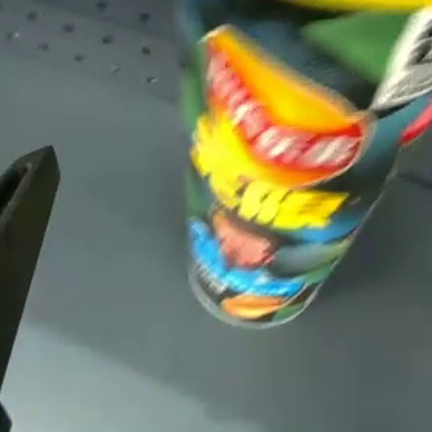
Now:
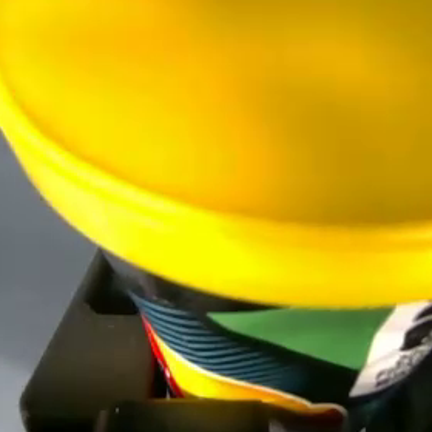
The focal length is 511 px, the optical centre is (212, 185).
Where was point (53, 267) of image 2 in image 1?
[60, 220]
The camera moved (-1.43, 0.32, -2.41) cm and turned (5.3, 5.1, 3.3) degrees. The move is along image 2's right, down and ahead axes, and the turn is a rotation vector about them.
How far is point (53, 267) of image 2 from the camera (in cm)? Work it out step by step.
In image 1: (60, 220)
Lens distortion: small
Corrected for the turn = (60, 220) rotated by (-5.3, -5.1, -3.3) degrees = (11, 280)
Shift in x = 11 - 53 = -42 px
Pixels from centre = 11 - 212 = -201 px
Depth = (focal length · move right - pixels from centre · move ahead) / shift = (511 · (-1.43) - (-201) · (-2.41)) / (-42) = (-730.73 - 484.41) / (-42) = -1215.14 / (-42) = 28.9 cm
